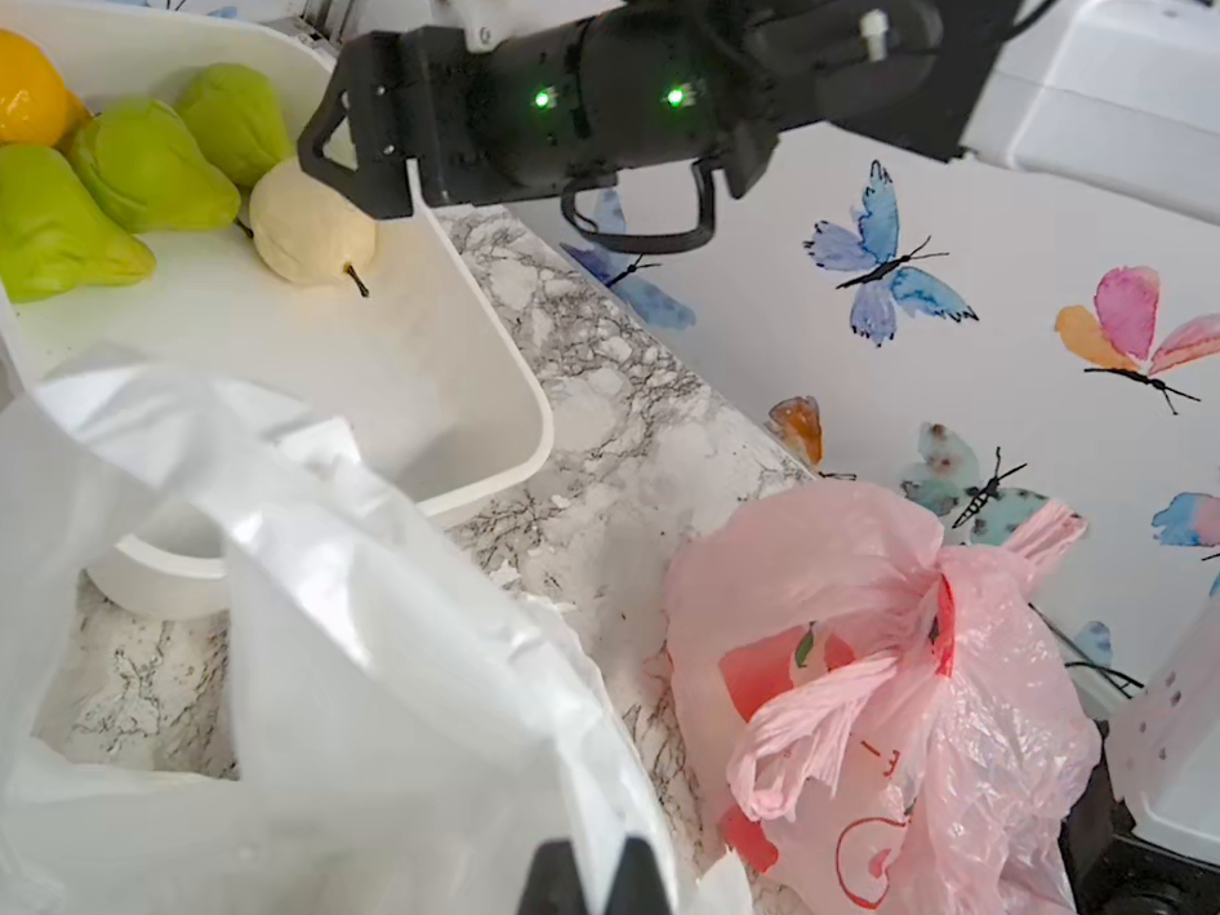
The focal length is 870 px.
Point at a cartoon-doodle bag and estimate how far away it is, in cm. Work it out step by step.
Location: (890, 736)
Edge pixels: (686, 744), (1083, 713)
Apparent size = √((1083 - 686)² + (744 - 713)²) = 398 px
True size ≈ 19.6 cm
Depth = focal length × true size / apparent size = 870 × 19.6 / 398 = 42.8 cm
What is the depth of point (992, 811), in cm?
40.6
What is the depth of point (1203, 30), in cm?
23.7
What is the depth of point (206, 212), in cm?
50.3
